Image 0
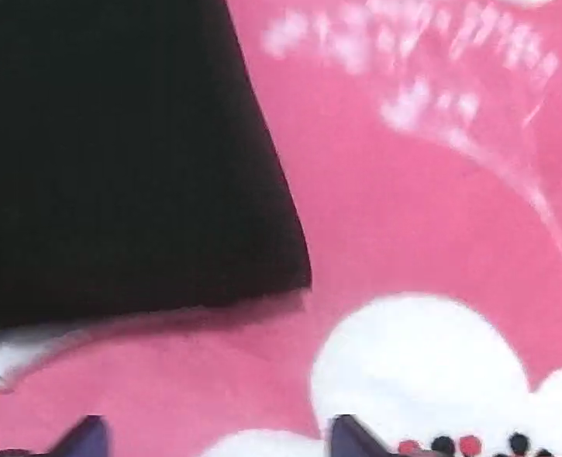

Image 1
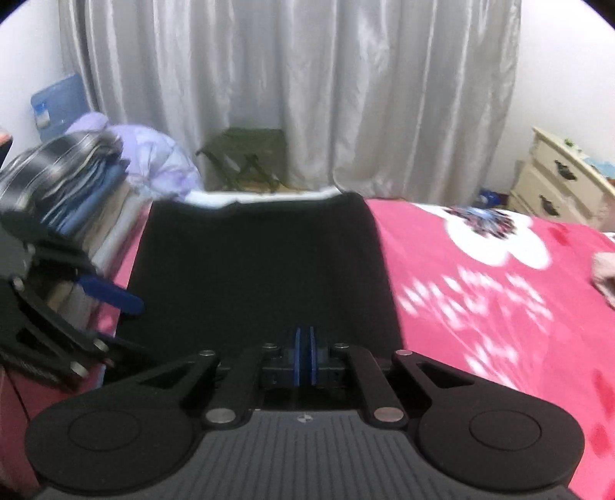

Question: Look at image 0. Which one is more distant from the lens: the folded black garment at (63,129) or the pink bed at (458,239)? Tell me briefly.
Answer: It would be the pink bed.

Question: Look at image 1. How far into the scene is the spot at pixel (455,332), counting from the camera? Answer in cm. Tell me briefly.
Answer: The depth is 24.1 cm.

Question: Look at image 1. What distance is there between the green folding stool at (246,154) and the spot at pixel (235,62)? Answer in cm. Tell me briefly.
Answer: Around 41.6 cm, point to point.

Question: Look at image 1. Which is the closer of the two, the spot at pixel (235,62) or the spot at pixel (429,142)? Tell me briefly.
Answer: The spot at pixel (235,62) is nearer the lens.

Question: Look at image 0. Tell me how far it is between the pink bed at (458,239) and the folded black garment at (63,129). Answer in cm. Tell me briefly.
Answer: Somewhere around 19.5 cm.

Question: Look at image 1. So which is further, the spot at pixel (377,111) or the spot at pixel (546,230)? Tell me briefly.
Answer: The spot at pixel (377,111) is deeper.

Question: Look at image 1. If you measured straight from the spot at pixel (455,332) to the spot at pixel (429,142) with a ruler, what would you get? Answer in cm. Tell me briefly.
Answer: Around 110.3 cm.

